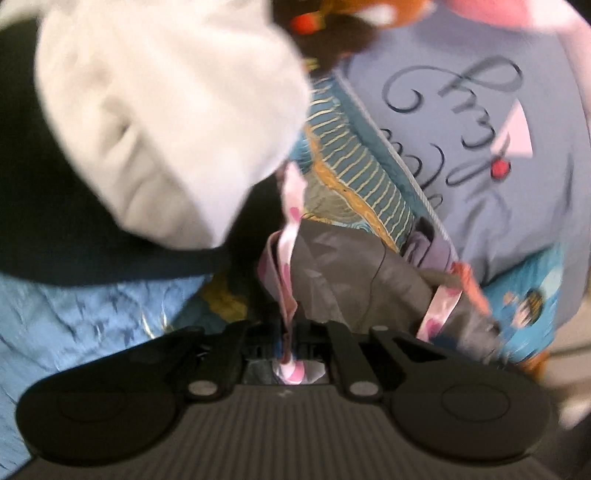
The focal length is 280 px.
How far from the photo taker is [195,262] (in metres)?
0.149

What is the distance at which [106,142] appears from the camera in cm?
8.9

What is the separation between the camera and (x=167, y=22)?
0.100 meters

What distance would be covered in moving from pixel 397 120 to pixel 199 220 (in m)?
0.409

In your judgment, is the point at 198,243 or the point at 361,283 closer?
the point at 198,243

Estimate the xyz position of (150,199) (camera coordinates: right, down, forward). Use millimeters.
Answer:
(-56, -16, 105)

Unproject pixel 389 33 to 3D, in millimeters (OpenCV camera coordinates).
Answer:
(164, -320, 316)

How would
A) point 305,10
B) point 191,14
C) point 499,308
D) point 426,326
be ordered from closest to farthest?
point 191,14
point 305,10
point 426,326
point 499,308

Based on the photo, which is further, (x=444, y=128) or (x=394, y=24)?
(x=444, y=128)

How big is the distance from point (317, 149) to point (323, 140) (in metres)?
0.020

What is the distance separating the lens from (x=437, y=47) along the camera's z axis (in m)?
0.304

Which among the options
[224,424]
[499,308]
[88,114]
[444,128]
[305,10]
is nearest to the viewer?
[224,424]

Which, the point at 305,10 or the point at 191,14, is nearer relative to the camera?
the point at 191,14

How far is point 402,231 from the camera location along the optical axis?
375 millimetres

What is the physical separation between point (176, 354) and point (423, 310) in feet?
0.891

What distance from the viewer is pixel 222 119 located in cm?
11.8

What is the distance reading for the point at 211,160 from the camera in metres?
0.113

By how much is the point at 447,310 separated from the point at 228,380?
0.288m

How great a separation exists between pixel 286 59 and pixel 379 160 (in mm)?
278

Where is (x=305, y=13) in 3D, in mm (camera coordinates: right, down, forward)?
(22, -226, 206)

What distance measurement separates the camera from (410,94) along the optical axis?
368mm

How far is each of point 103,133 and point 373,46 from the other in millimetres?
418

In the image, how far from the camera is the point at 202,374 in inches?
2.46
